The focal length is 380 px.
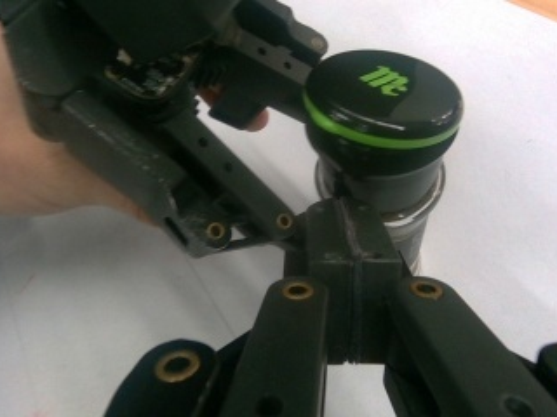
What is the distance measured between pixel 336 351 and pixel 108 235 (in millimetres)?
186

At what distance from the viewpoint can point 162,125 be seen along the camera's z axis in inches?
4.13

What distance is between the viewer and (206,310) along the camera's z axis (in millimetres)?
190

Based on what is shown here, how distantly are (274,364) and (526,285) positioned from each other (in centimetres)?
16.1

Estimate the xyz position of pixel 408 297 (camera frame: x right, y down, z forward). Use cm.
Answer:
(2.3, 1.6, 6.7)

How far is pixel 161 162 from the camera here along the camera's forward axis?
9.7cm

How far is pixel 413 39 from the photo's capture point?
0.269 m

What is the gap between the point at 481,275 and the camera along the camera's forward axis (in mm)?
172

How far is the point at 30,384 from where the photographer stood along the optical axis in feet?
0.616

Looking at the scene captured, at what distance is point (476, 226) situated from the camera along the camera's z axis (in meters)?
0.185

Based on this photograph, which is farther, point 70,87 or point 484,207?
point 484,207

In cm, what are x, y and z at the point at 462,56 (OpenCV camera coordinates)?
(12.6, -10.4, 25.0)

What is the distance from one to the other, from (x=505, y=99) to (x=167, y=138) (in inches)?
8.35

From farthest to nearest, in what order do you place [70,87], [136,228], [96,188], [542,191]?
[136,228] > [542,191] > [96,188] > [70,87]

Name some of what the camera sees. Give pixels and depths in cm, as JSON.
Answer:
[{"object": "black cap", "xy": [383, 106], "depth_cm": 8.6}]

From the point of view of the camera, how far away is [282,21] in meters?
0.132

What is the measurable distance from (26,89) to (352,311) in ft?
0.289

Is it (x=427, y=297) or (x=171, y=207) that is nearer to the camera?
(x=427, y=297)
